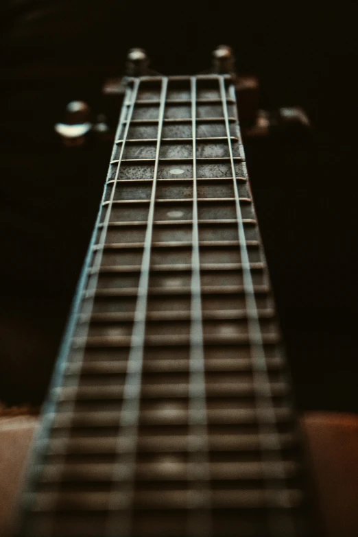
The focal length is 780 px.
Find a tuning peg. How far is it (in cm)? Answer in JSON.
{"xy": [280, 124], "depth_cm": 27.0}
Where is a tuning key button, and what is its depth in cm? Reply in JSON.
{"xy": [75, 124], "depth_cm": 27.1}
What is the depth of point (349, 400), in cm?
28.1
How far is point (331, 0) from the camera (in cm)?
28.1
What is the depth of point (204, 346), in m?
0.189
